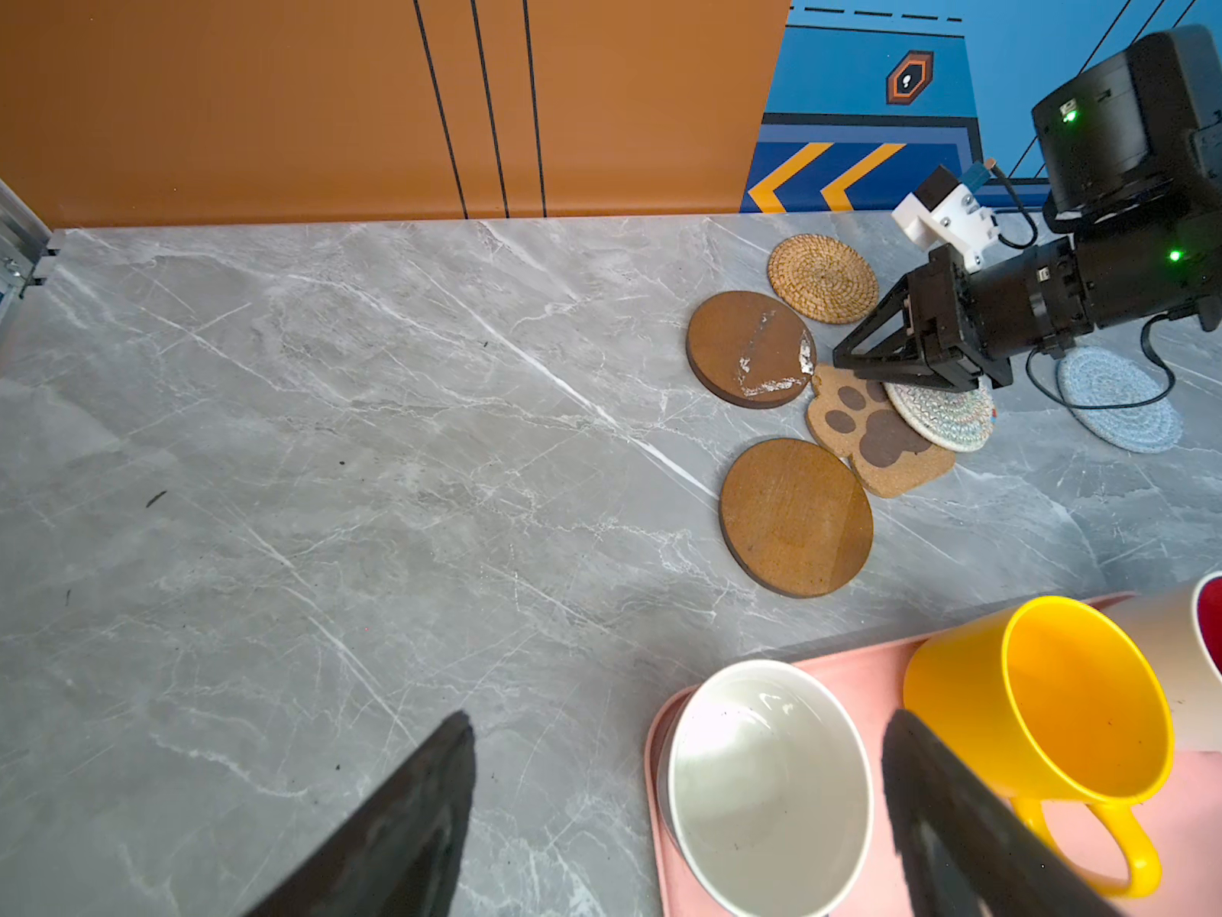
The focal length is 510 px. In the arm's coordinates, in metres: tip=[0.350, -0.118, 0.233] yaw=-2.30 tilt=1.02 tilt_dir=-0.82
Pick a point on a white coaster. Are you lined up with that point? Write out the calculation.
White coaster: pixel (946, 417)
Going straight down, the gripper lands at: (617, 775)
Gap right in the picture ≈ 0.250 m
Gap up in the picture ≈ 0.229 m
Picture right, in the arm's axes = (cos(yaw), sin(yaw)) = (cos(-2.30), sin(-2.30)) = (-0.666, -0.746)
Picture up, in the arm's axes = (-sin(yaw), cos(yaw)) = (0.746, -0.666)
Move = gap right × picture right + gap up × picture up = 0.250 × (-0.666, -0.746) + 0.229 × (0.746, -0.666) = (0.004, -0.339) m
New position = tip + move = (0.350, -0.118) + (0.004, -0.339) = (0.354, -0.457) m
Length of the move = √(0.004² + (-0.339)²) = 0.339 m
Lined up (within 0.02 m)? 0.339 ≥ 0.02, so no
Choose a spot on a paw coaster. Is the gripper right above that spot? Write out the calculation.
Paw coaster: pixel (870, 434)
Going straight down, the gripper lands at: (617, 775)
Gap right in the picture ≈ 0.186 m
Gap up in the picture ≈ 0.213 m
Picture right, in the arm's axes = (cos(yaw), sin(yaw)) = (cos(-2.30), sin(-2.30)) = (-0.666, -0.746)
Picture up, in the arm's axes = (-sin(yaw), cos(yaw)) = (0.746, -0.666)
Move = gap right × picture right + gap up × picture up = 0.186 × (-0.666, -0.746) + 0.213 × (0.746, -0.666) = (0.035, -0.281) m
New position = tip + move = (0.350, -0.118) + (0.035, -0.281) = (0.385, -0.399) m
Length of the move = √(0.035² + (-0.281)²) = 0.283 m
Lined up (within 0.02 m)? 0.283 ≥ 0.02, so no
